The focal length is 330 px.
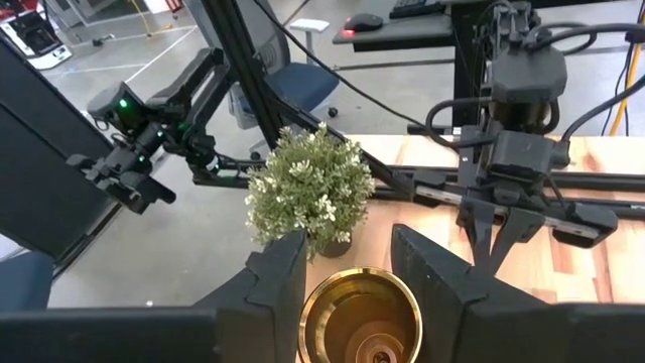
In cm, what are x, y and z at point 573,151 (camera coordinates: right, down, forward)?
(44.9, -5.8, 57.0)

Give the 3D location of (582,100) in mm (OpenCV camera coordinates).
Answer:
(1488, -476, 1829)

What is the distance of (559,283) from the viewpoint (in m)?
0.433

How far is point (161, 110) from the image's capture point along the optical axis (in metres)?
0.611

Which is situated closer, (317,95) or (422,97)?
(317,95)

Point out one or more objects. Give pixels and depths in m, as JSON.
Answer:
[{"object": "gold candle", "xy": [360, 320], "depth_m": 0.091}]

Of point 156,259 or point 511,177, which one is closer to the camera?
point 511,177

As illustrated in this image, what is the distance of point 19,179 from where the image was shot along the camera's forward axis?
180.9 centimetres

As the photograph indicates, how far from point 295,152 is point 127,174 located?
317mm

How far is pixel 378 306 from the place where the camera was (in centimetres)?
9.1

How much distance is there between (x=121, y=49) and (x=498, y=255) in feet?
19.417

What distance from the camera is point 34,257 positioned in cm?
120.1

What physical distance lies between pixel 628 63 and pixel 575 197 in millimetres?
670

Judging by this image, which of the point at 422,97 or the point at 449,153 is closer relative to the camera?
the point at 449,153

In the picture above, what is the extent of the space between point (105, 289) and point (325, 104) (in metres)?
1.799

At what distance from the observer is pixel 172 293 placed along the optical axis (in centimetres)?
162.6

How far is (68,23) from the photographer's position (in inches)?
213.59

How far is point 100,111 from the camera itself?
53.3cm
